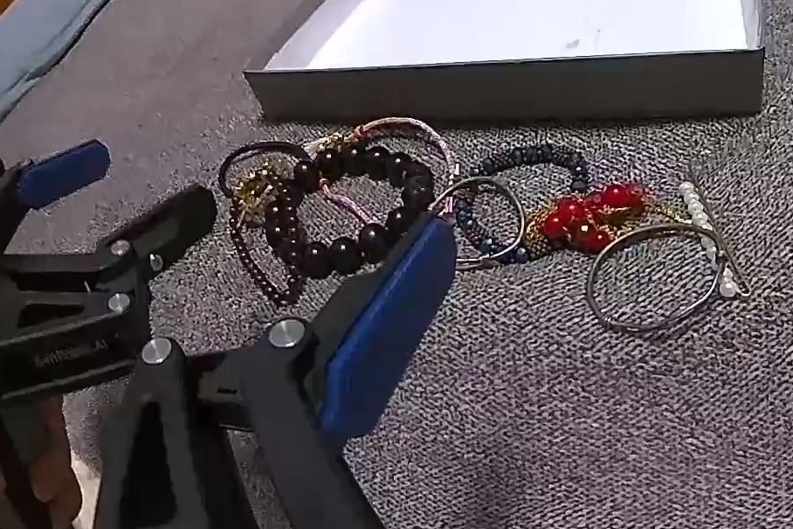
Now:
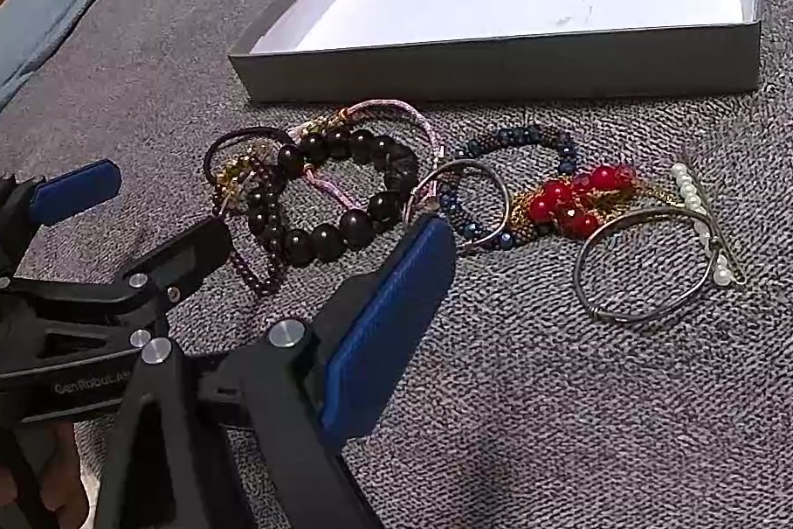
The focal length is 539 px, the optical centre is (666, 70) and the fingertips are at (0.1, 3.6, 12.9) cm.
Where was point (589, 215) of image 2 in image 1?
[600, 231]
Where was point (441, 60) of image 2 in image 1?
[454, 81]
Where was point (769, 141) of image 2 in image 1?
[772, 160]
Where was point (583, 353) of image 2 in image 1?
[596, 361]
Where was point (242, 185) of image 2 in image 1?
[260, 199]
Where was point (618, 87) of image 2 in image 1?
[627, 109]
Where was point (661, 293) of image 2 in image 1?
[669, 305]
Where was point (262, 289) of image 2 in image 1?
[281, 300]
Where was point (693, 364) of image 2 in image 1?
[699, 371]
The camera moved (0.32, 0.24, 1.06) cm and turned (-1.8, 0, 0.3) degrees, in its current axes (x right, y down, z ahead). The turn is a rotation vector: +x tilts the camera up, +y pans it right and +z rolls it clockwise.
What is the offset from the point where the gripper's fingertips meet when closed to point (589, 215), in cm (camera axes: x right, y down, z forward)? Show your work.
In image 1: (600, 231)
Lens distortion: too large to triangulate
Depth by eye: about 18.5 cm
Right of the camera: about -2.8 cm
Down from the camera: about 5.1 cm
From the fingertips = (right, down, depth) - fingertips = (-2.8, 5.1, 18.5) - (0.1, 3.6, 12.9) = (-2.9, 1.5, 5.6) cm
Would closing now pinch that exact spot? no
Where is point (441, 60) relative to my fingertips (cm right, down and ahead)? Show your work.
In image 1: (454, 81)
Lens distortion: too large to triangulate
Depth by eye: about 22.3 cm
Right of the camera: about -9.9 cm
Down from the camera: about -0.4 cm
From the fingertips = (right, down, depth) - fingertips = (-9.9, -0.4, 22.3) - (0.1, 3.6, 12.9) = (-10.0, -4.0, 9.4) cm
Would closing now pinch that exact spot? no
